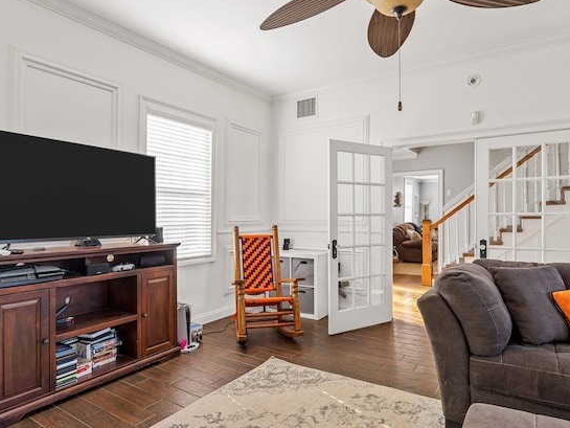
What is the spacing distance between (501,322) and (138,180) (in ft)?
9.19

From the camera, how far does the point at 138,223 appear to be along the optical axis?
316cm

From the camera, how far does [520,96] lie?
3.56 m

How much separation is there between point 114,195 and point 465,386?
2727 mm

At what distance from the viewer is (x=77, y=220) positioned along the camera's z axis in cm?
275

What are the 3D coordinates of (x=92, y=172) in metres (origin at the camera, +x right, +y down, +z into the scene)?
(-1.43, -0.31, 2.86)

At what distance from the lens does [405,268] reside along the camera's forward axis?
7.99 meters

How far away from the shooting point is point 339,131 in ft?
15.4

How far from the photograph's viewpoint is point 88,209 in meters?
2.82

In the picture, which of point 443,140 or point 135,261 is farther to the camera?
point 443,140

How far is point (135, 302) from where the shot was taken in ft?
9.82

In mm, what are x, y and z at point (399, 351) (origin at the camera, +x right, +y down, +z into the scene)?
(1013, 1212, 3275)

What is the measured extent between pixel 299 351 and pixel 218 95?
9.67 ft

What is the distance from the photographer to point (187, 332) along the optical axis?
3.42 metres

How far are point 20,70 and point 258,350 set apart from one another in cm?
284

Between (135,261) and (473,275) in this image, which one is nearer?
(473,275)

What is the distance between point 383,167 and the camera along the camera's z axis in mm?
4226

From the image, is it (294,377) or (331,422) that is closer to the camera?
(331,422)

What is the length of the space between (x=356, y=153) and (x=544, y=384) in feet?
8.99

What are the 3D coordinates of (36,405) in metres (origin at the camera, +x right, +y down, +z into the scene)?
(-1.50, 1.16, 2.35)

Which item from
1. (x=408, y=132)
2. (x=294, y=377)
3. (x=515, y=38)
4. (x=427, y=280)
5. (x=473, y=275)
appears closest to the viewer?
(x=473, y=275)

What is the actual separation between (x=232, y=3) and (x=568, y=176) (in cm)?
333

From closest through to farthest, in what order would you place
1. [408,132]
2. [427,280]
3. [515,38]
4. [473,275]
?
[473,275] → [515,38] → [408,132] → [427,280]
